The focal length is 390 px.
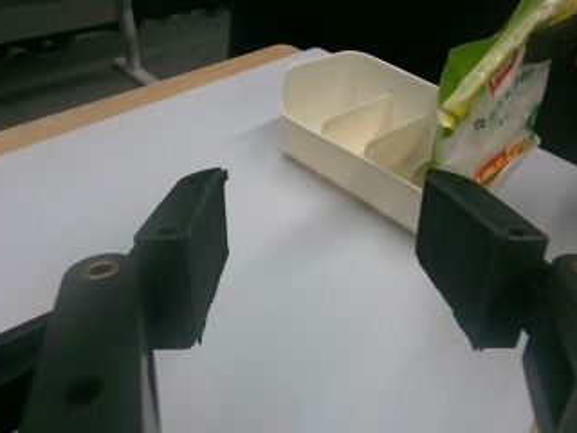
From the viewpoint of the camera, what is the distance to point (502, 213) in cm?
8.3

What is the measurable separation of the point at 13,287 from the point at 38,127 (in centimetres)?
24.8

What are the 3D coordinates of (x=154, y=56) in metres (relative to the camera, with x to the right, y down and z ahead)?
(-0.691, -0.823, 2.030)

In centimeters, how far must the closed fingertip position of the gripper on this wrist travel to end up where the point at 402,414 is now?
21.6

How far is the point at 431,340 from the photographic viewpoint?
30.1 cm

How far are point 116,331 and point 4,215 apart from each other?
36.2 centimetres

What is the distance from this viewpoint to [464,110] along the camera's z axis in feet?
0.837

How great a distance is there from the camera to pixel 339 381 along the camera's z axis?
27.1cm

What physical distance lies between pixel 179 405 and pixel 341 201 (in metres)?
0.242

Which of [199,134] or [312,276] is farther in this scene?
[199,134]

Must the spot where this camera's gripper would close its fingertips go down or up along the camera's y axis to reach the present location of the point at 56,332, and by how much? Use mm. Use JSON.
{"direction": "down", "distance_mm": 22}

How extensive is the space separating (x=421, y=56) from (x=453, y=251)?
107.7 cm

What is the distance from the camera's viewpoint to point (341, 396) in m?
0.264

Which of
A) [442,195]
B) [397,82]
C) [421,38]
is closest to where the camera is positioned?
[442,195]

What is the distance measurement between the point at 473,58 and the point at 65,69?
6.812 feet

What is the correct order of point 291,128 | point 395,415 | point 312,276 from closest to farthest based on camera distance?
point 395,415
point 312,276
point 291,128

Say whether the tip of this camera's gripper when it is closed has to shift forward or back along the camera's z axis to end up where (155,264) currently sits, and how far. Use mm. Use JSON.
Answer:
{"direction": "back", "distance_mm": 31}

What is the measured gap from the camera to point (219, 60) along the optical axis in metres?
2.086

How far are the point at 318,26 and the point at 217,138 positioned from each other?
94.6 centimetres

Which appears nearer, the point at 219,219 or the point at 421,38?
the point at 219,219

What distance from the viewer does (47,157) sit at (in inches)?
15.98

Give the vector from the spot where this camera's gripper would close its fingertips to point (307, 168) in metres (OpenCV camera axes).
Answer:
(0.014, -0.049, 0.331)

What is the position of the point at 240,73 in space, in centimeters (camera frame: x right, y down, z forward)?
(-7.2, -21.8, 59.7)

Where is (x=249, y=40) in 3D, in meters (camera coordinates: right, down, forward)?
(-0.146, -0.667, 1.486)

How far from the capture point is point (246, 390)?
26.0 centimetres

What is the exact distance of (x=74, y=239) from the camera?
1.098 ft

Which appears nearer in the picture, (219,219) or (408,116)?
(219,219)
